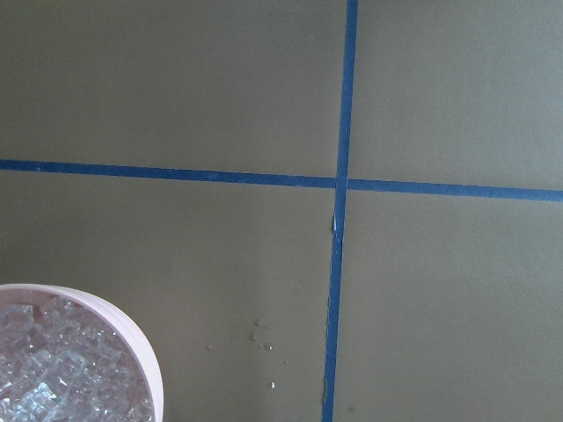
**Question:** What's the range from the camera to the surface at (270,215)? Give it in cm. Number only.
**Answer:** 38.3

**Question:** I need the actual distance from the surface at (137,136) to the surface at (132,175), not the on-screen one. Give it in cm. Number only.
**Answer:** 3.7

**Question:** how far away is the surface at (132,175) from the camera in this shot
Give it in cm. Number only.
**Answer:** 38.8

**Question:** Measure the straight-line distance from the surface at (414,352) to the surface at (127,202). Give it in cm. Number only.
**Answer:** 30.3

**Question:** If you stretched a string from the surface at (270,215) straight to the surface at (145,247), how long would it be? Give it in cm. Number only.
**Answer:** 12.2

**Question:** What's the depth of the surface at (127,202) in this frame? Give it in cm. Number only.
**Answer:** 38.7

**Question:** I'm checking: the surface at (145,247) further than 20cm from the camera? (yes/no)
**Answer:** yes

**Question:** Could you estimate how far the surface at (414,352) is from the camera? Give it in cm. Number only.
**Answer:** 37.7

